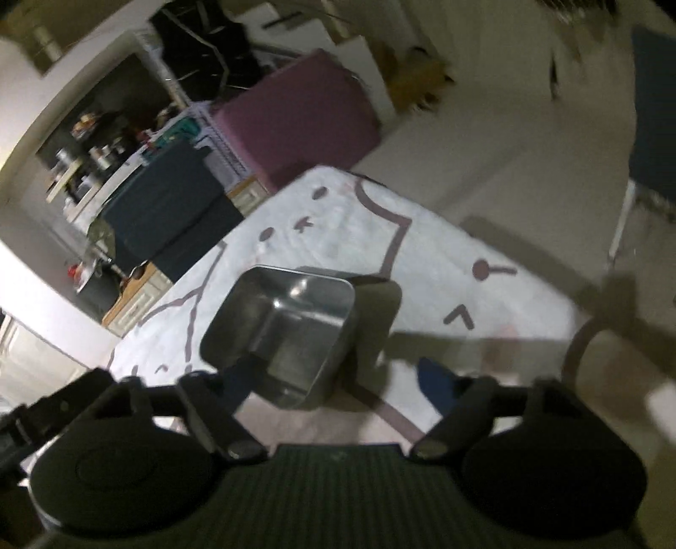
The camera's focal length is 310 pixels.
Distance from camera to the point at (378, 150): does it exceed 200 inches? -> No.
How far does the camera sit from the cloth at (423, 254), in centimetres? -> The distance between the lens and the cloth at (423, 254) is 26.8 centimetres.
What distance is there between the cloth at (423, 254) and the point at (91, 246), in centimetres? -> The cloth at (423, 254) and the point at (91, 246) sit about 236.9 centimetres from each other.
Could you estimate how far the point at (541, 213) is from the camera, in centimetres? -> Relative to the camera, the point at (541, 213) sits at a depth of 111.1 centimetres.
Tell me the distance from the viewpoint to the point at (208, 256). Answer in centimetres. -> The camera is separated from the point at (208, 256) by 43.5 centimetres.
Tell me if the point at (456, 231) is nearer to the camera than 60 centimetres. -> Yes.
